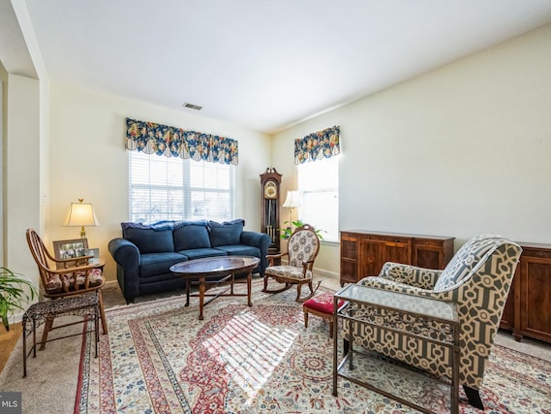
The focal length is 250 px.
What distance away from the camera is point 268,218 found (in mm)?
4936

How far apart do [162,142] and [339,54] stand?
9.69 ft

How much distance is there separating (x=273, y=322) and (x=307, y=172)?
304 centimetres

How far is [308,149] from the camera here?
179 inches

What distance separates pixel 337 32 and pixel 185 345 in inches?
124

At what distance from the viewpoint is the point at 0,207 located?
8.00 feet

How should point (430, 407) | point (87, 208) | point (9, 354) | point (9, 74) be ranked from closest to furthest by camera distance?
point (430, 407) → point (9, 354) → point (9, 74) → point (87, 208)

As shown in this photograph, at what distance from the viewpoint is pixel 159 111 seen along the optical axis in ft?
13.4

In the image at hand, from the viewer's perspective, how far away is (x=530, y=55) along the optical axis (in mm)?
2500

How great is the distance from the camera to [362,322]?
4.76ft

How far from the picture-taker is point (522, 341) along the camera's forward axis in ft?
7.40

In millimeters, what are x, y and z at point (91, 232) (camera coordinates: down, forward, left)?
(369, 3509, 2715)

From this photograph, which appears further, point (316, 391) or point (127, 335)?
point (127, 335)

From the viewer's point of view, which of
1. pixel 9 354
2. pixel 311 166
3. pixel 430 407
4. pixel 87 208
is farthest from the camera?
pixel 311 166

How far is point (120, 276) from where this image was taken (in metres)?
3.08

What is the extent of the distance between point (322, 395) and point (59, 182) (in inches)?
157

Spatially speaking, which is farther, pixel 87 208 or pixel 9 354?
pixel 87 208

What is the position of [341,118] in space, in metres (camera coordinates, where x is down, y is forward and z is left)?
(-1.46, 4.15, -1.07)

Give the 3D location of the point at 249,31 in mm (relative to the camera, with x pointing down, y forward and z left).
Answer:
(-1664, 2337, 256)

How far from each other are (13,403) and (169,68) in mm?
3224

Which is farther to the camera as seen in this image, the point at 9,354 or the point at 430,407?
the point at 9,354

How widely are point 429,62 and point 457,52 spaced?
257 millimetres

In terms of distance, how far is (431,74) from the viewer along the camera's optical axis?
3.15m
